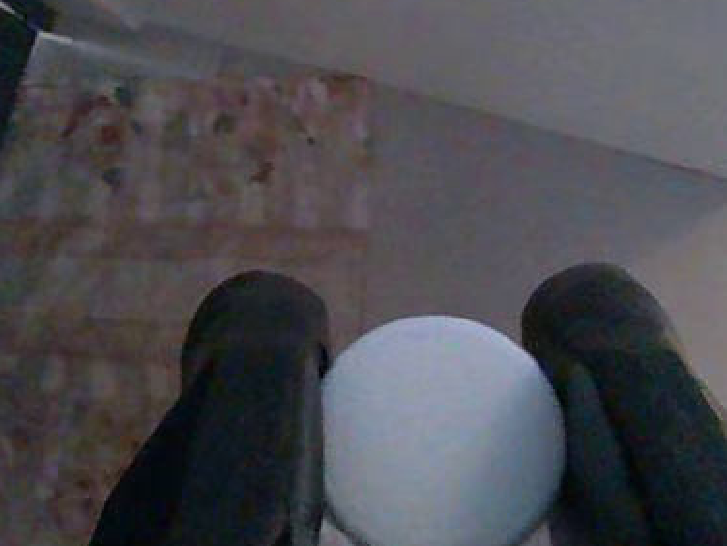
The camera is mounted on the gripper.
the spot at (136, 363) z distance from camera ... 28.2 in
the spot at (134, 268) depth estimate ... 28.6 in
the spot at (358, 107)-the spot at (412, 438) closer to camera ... the spot at (412, 438)
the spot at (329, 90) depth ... 27.7 in
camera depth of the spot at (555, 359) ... 3.2 in
